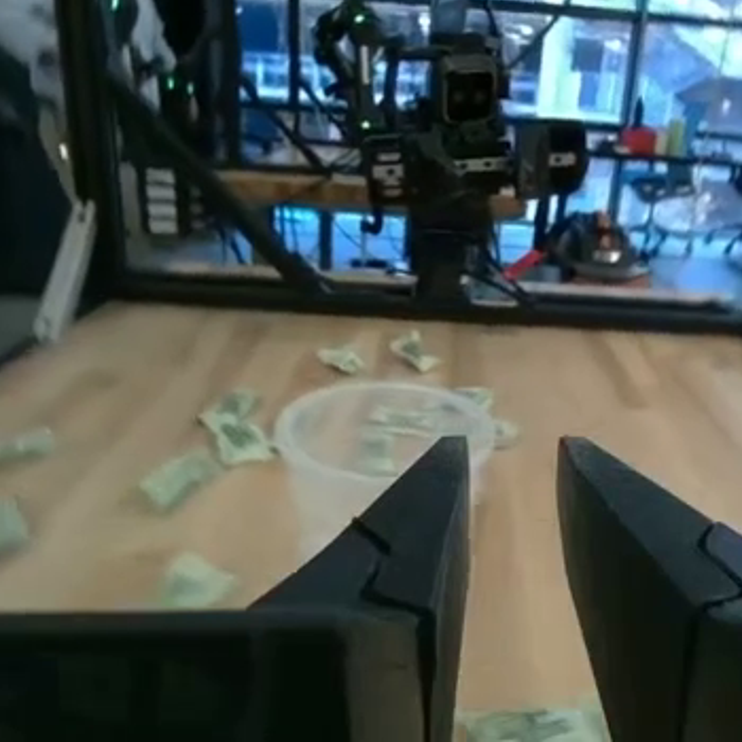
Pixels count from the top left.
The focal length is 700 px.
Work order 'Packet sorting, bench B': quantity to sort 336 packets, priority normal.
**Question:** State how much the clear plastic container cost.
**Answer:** Can't tell from the photo.

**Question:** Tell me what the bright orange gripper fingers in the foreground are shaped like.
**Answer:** The gripper fingers are black rather than orange, and they taper to points.

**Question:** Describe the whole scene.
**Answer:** A gripper with dark jaws is held over a light wooden tabletop, where small pale green packets lie scattered around a translucent round container. Behind the table is a dark frame with robotic equipment on it, and beyond that a room with large windows, chairs and other furniture.

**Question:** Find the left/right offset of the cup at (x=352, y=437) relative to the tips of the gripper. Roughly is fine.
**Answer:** Estimate: 70 mm to the left.

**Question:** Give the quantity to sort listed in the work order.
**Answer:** The work order lists 336 packets to sort.

